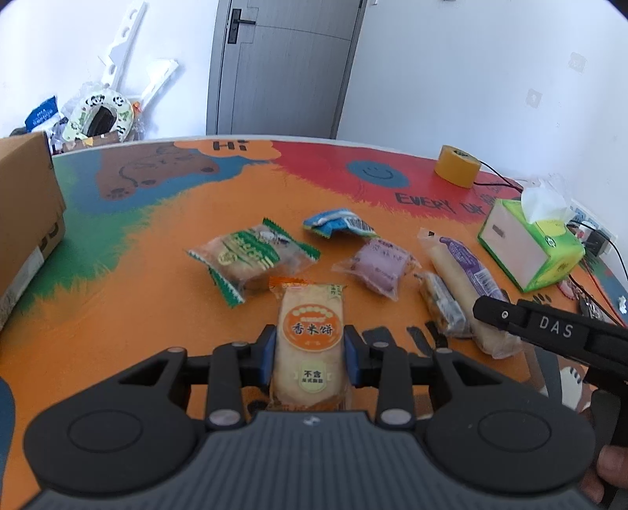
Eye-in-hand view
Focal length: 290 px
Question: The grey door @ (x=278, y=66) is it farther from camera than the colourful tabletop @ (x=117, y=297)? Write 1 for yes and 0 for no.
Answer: 1

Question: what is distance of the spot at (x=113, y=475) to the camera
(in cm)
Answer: Maybe 3.5 cm.

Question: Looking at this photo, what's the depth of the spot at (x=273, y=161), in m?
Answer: It's about 0.365 m away.

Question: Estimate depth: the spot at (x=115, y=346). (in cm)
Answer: About 14.1 cm.

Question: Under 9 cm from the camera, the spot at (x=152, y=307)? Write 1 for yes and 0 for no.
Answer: 0

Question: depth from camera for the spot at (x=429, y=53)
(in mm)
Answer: 899 mm from the camera.

